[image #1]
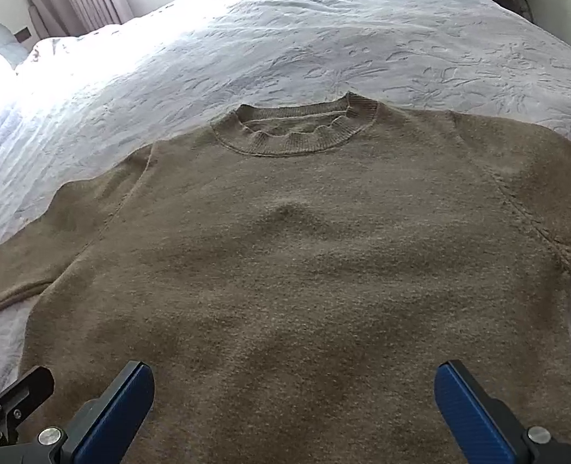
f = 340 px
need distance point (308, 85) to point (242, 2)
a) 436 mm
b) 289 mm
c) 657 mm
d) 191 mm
c
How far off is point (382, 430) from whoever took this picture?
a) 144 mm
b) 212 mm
a
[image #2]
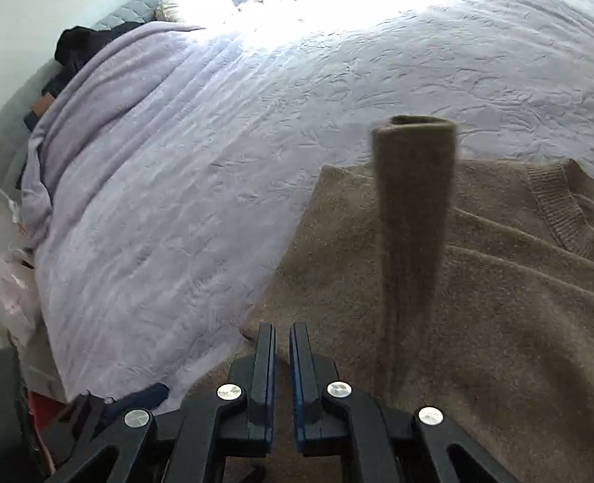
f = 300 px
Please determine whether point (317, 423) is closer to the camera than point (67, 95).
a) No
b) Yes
b
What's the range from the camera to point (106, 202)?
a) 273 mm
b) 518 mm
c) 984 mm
b
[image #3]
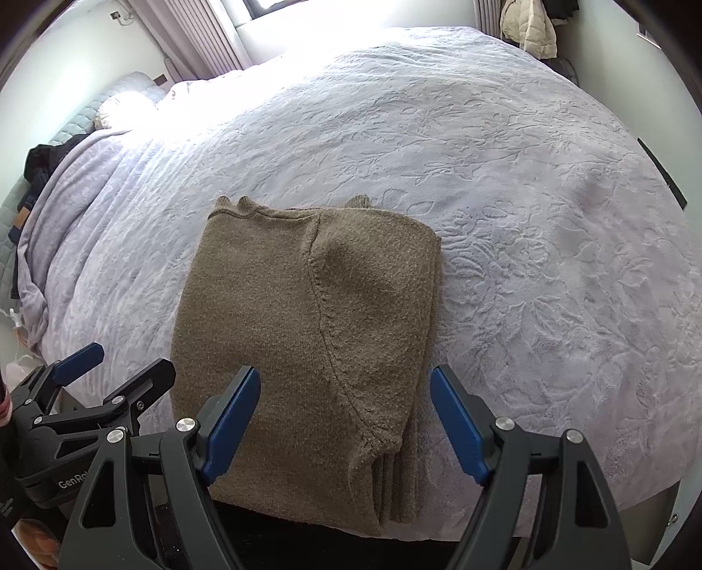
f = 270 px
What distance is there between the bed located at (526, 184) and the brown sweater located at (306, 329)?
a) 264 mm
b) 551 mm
a
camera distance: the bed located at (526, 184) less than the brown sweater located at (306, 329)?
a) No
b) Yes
a
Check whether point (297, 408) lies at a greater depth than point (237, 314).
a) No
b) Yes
a
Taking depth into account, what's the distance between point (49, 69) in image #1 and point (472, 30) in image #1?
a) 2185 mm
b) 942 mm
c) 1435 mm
c
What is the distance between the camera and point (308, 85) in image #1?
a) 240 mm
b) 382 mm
b
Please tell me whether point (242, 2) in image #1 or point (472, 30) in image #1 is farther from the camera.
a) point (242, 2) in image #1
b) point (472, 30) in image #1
a
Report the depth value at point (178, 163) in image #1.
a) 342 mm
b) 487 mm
a
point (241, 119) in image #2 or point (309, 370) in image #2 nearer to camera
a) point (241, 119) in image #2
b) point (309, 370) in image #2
b
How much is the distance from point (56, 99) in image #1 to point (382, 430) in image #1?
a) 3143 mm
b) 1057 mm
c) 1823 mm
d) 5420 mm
b
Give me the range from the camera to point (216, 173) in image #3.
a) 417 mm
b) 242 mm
a
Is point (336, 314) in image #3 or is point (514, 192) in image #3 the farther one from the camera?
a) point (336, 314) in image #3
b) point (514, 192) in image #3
b
